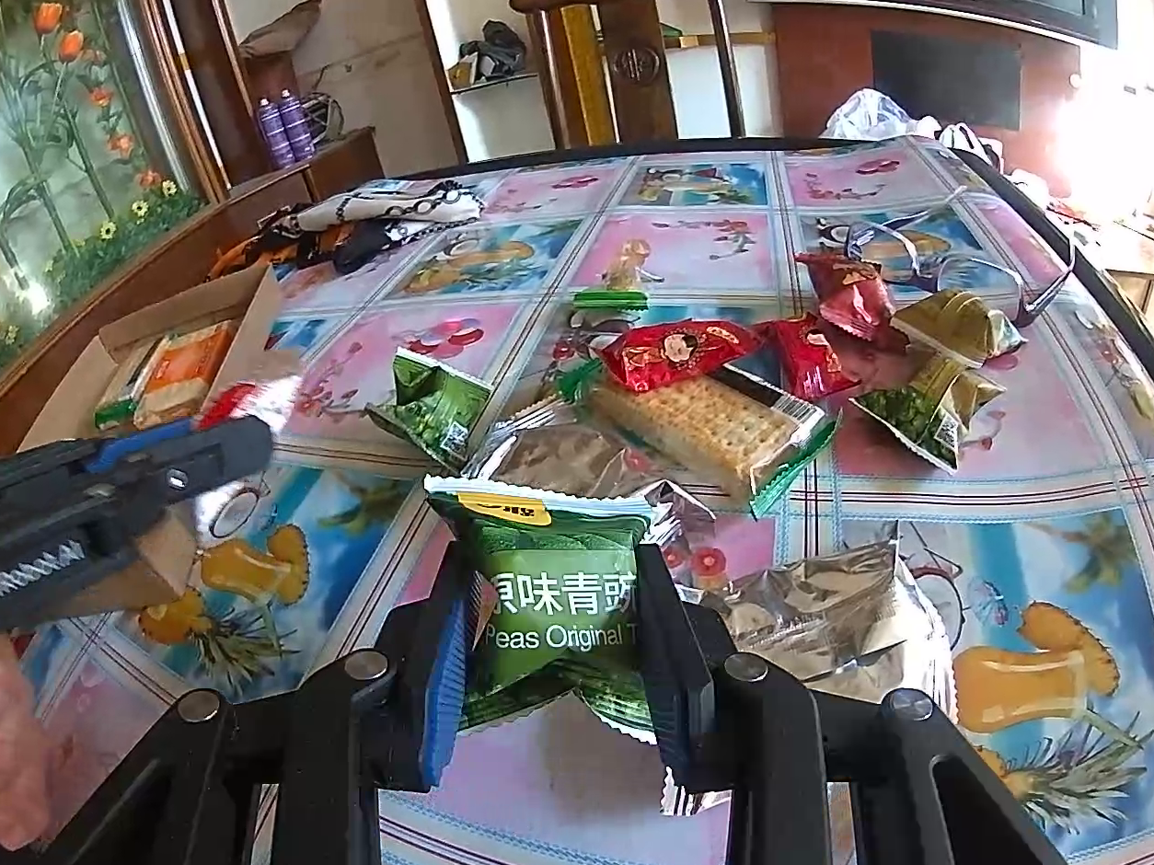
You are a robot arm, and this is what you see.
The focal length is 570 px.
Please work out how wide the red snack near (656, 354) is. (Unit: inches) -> Approximately 0.9 inches.
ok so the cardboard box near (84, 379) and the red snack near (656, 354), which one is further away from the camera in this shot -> the cardboard box
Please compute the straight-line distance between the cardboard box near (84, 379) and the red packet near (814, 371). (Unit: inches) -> Best guess: 21.4 inches.
